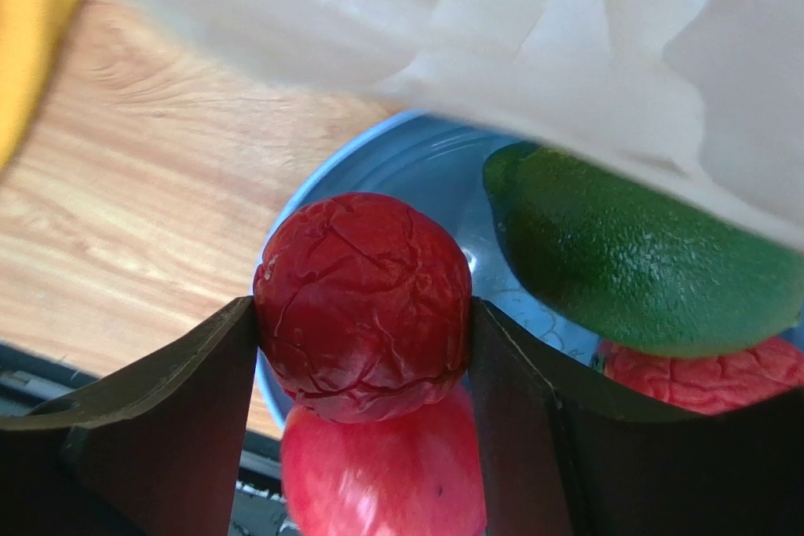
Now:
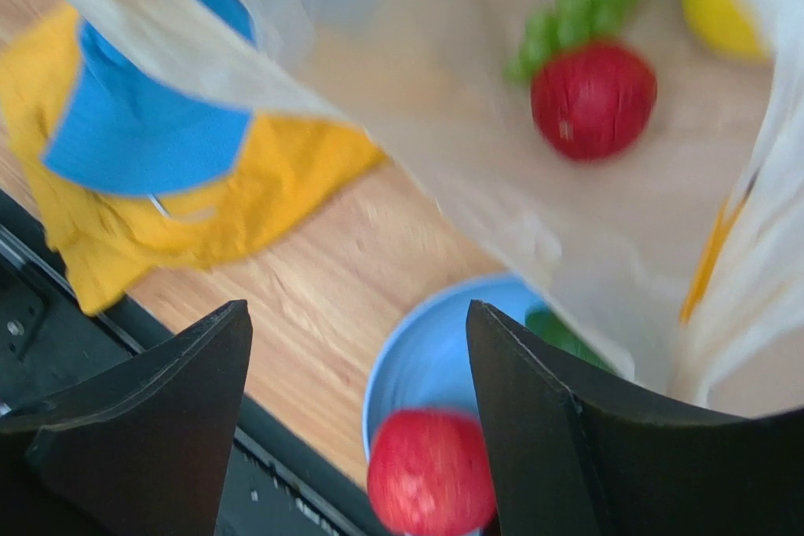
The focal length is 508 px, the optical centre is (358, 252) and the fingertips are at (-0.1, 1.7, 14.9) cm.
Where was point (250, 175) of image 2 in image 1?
out of view
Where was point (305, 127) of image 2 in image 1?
out of view
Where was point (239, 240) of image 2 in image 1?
out of view
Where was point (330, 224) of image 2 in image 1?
[91, 90]
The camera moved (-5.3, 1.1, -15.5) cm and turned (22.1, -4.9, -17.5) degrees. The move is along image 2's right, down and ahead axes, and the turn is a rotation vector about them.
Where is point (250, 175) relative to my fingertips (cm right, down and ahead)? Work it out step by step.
Same point in image 1: out of view, so can't triangulate
Estimated depth ≈ 36.6 cm
Right of the camera = (x - centre x) × depth / focal length = (250 - 358) × 36.6 / 508 = -7.8 cm
Down from the camera = (y - centre y) × depth / focal length = (175 - 252) × 36.6 / 508 = -5.5 cm
From the fingertips = (right, down, depth) - fingertips = (-7.8, -5.5, 36.6) - (-0.1, 1.7, 14.9) = (-7.7, -7.2, 21.7) cm
Is that point where the fingertips would close? no
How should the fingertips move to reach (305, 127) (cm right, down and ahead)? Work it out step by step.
Same point in image 1: out of view, so can't triangulate
Estimated depth ≈ 35.6 cm
Right of the camera = (x - centre x) × depth / focal length = (305 - 358) × 35.6 / 508 = -3.7 cm
Down from the camera = (y - centre y) × depth / focal length = (127 - 252) × 35.6 / 508 = -8.8 cm
From the fingertips = (right, down, depth) - fingertips = (-3.7, -8.8, 35.6) - (-0.1, 1.7, 14.9) = (-3.6, -10.5, 20.7) cm
Is that point where the fingertips would close? no
